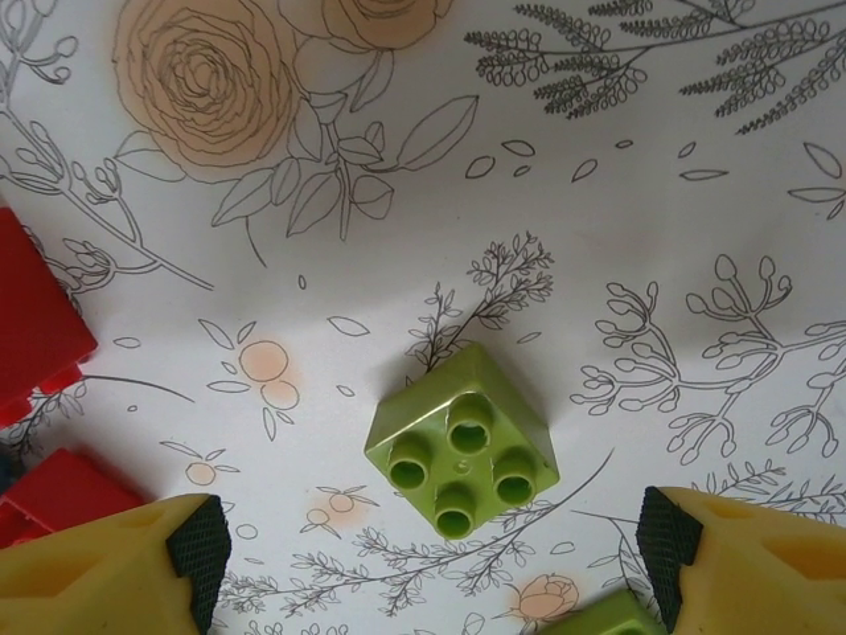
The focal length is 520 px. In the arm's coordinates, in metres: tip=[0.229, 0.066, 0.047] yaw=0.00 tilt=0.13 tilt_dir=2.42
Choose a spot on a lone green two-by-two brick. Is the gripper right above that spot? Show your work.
Lone green two-by-two brick: pixel (463, 457)
Spot straight below the gripper: (440, 452)
Error right in the picture ≈ 0.004 m
Error up in the picture ≈ -0.001 m
Picture right, in the arm's axes = (cos(yaw), sin(yaw)) = (cos(0.00), sin(0.00)) = (1.000, 0.000)
Picture up, in the arm's axes = (-sin(yaw), cos(yaw)) = (0.000, 1.000)
Move = error right × picture right + error up × picture up = 0.004 × (1.000, 0.000) + (-0.001) × (0.000, 1.000) = (0.004, -0.001) m
Goal = tip + move = (0.229, 0.066) + (0.004, -0.001) = (0.233, 0.065) m
Distance to move = √(0.004² + (-0.001)²) = 0.004 m
Lined up (within 0.02 m)? 0.004 < 0.02, so yes
